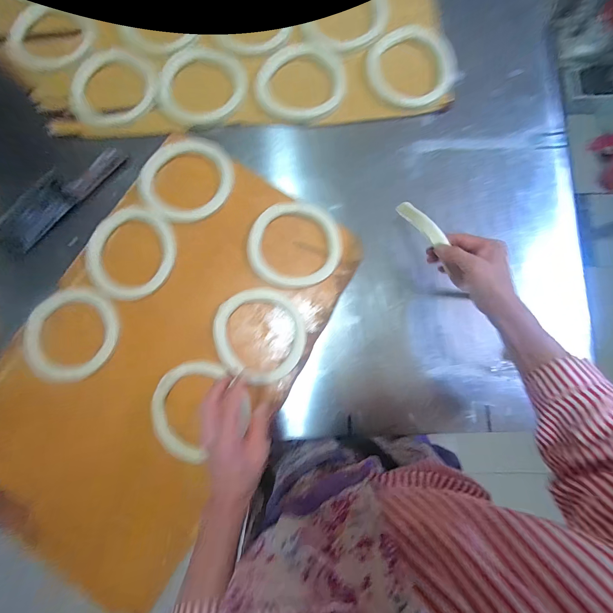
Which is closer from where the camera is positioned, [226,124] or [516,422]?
[516,422]

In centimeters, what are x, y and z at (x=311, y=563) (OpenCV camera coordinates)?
(0.3, 17.9, 20.2)

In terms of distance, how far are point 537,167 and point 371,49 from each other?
0.378 metres

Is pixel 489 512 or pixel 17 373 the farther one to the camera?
pixel 17 373

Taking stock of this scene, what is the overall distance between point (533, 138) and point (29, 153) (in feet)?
4.904

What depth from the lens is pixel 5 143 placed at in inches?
38.11

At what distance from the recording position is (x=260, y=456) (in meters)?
0.349

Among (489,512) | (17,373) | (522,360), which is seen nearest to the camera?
(489,512)

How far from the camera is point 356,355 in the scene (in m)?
0.503

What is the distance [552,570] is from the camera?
0.158m

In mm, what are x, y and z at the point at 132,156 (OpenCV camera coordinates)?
(-337, -290, 563)

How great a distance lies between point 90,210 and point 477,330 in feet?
2.423

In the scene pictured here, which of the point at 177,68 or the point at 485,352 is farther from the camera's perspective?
the point at 177,68

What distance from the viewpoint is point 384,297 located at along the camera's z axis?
50.8 centimetres

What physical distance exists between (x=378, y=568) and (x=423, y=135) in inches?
25.27

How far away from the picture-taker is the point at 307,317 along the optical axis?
496 mm

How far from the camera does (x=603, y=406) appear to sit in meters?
0.290

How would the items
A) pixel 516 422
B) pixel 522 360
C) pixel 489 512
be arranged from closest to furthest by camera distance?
pixel 489 512 < pixel 522 360 < pixel 516 422

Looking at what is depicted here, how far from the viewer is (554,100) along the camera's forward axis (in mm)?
566

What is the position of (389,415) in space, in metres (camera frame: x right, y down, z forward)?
(0.139, 0.183, 0.491)

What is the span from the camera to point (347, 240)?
0.520 m

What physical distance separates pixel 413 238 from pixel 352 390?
0.289m

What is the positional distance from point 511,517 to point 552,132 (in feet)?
2.170
